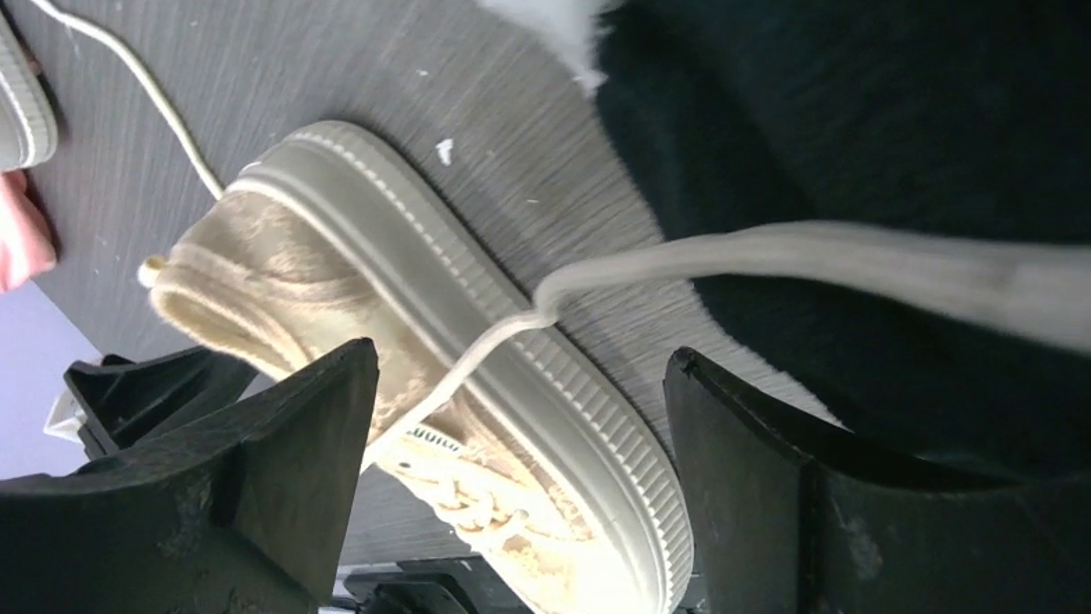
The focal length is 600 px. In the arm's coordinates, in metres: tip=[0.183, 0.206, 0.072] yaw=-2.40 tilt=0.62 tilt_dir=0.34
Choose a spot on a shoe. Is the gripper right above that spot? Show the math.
Shoe: pixel (328, 259)
Where the gripper would land: (630, 242)
Error right in the picture ≈ -0.082 m
Error up in the picture ≈ -0.006 m
Picture right, in the arm's axes = (cos(yaw), sin(yaw)) = (cos(-2.40), sin(-2.40)) = (-0.737, -0.675)
Picture up, in the arm's axes = (-sin(yaw), cos(yaw)) = (0.675, -0.737)
Move = error right * picture right + error up * picture up = -0.082 * (-0.737, -0.675) + (-0.006) * (0.675, -0.737) = (0.056, 0.060) m
New position = tip + move = (0.183, 0.206) + (0.056, 0.060) = (0.239, 0.266) m
Distance to move = sqrt(0.056^2 + 0.060^2) = 0.082 m
Lined up (within 0.02 m)? 0.082 >= 0.02, so no
